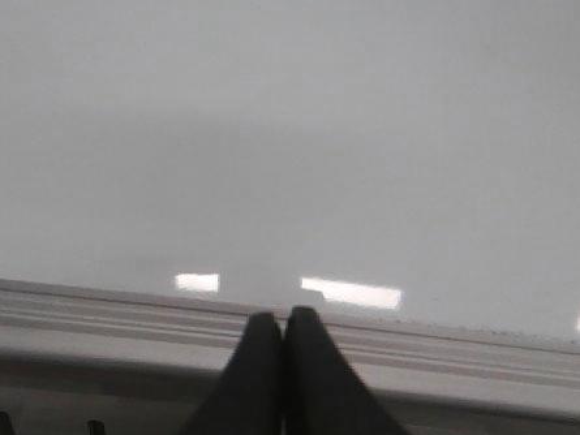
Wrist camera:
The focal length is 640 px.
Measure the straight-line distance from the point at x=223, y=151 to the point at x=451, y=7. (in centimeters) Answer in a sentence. The vector from the point at x=223, y=151 to the point at x=451, y=7 has a length of 8.2 cm.
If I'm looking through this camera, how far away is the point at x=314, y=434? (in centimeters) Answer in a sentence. Along the camera's viewing axis, the point at x=314, y=434 is 7.7 cm out.
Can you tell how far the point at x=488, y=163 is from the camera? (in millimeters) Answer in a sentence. In camera coordinates, the point at x=488, y=163 has a depth of 190 mm.
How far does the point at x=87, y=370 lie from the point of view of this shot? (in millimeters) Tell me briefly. The depth of the point at x=87, y=370 is 185 mm.
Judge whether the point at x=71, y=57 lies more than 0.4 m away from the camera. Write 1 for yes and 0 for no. 0
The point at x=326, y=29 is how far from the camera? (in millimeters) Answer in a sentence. From the lens, the point at x=326, y=29 is about 189 mm away.
